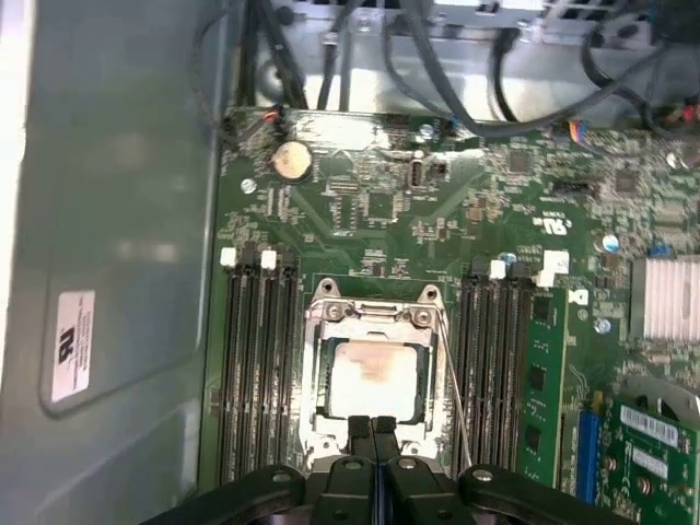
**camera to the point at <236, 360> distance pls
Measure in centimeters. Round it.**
23 cm

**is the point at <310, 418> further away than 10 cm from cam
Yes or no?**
yes

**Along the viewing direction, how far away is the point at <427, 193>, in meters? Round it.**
0.23 m

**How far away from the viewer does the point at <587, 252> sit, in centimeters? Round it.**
23 cm

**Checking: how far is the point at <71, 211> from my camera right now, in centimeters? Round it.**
12 cm

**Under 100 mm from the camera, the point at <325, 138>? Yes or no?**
no

